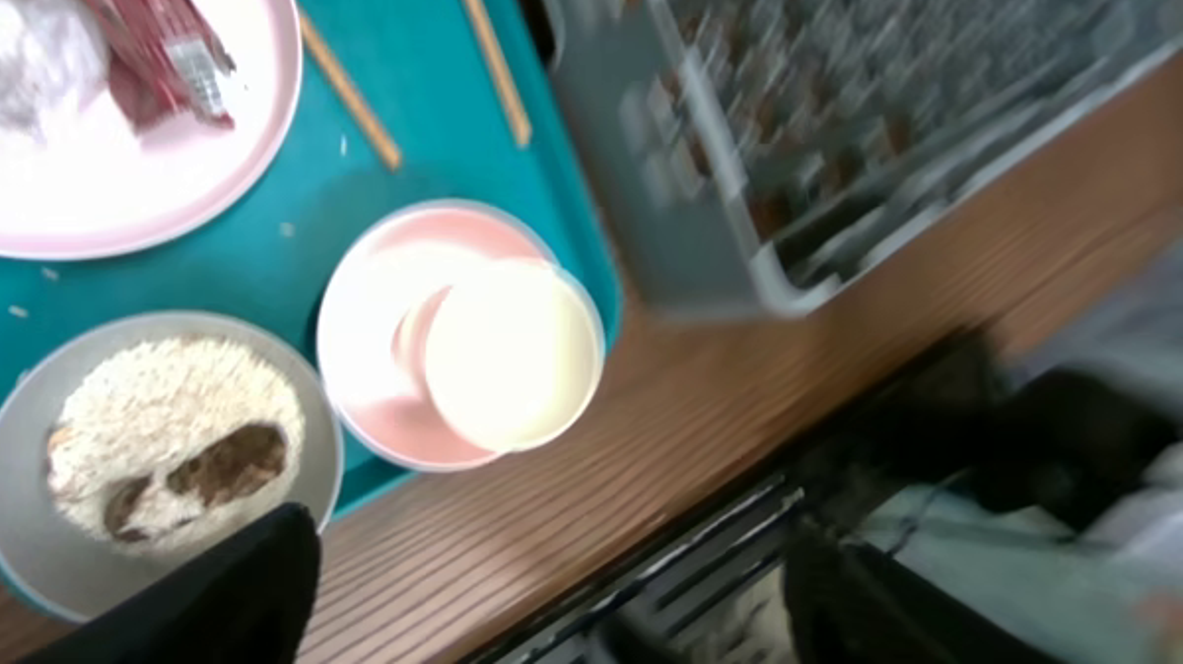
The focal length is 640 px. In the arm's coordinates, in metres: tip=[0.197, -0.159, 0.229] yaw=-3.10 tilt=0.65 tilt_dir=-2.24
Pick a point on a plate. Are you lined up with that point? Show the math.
Plate: pixel (93, 198)
Spot straight below the gripper: (346, 395)
Gap right in the image ≈ -0.097 m
Gap up in the image ≈ 0.081 m
Image right, in the arm's axes = (cos(yaw), sin(yaw)) = (cos(-3.10), sin(-3.10)) = (-0.999, -0.042)
Image up, in the arm's axes = (-sin(yaw), cos(yaw)) = (0.042, -0.999)
Move = gap right × image right + gap up × image up = -0.097 × (-0.999, -0.042) + 0.081 × (0.042, -0.999) = (0.100, -0.077) m
New position = tip + move = (0.197, -0.159) + (0.100, -0.077) = (0.297, -0.236) m
Length of the move = √(0.100² + (-0.077)²) = 0.126 m
Lined up (within 0.02 m)? 0.126 ≥ 0.02, so no
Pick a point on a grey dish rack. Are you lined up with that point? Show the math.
Grey dish rack: pixel (803, 93)
Spot straight below the gripper: (346, 395)
Gap right in the image ≈ 0.291 m
Gap up in the image ≈ 0.185 m
Image right, in the arm's axes = (cos(yaw), sin(yaw)) = (cos(-3.10), sin(-3.10)) = (-0.999, -0.042)
Image up, in the arm's axes = (-sin(yaw), cos(yaw)) = (0.042, -0.999)
Move = gap right × image right + gap up × image up = 0.291 × (-0.999, -0.042) + 0.185 × (0.042, -0.999) = (-0.283, -0.197) m
New position = tip + move = (0.197, -0.159) + (-0.283, -0.197) = (-0.086, -0.356) m
Length of the move = √((-0.283)² + (-0.197)²) = 0.345 m
Lined up (within 0.02 m)? 0.345 ≥ 0.02, so no
